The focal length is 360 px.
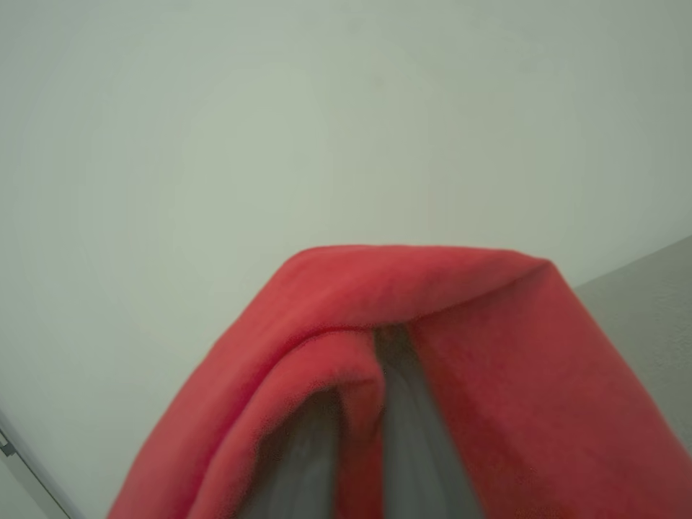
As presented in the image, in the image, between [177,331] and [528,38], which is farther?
[177,331]

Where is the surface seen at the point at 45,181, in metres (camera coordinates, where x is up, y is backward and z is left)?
(0.130, -0.615, 0.500)

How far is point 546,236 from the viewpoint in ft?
1.85

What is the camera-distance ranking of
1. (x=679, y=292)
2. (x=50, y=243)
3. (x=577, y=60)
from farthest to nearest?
(x=50, y=243), (x=577, y=60), (x=679, y=292)

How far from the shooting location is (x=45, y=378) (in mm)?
688

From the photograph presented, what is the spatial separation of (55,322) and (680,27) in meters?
1.16

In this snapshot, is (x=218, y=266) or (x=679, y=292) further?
(x=218, y=266)

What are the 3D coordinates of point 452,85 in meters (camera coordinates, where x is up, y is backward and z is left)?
(0.262, -0.531, -0.161)

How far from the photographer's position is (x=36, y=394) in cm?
69.6

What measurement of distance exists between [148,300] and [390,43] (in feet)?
1.92

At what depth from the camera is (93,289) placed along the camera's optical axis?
2.122 feet

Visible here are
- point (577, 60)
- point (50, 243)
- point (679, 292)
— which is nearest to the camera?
point (679, 292)

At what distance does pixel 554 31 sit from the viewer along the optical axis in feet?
1.64

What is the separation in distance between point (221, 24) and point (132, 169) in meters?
0.27

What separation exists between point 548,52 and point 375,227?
36.6cm

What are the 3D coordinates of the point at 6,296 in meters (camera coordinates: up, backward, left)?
(-0.068, -0.660, 0.623)

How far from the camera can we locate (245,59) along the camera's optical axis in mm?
555

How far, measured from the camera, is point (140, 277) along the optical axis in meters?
0.64

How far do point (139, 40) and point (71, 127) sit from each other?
179mm

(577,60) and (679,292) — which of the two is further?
(577,60)

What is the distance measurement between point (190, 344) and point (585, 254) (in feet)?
2.37

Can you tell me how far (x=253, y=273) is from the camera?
62.2 cm

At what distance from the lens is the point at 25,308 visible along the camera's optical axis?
662 mm
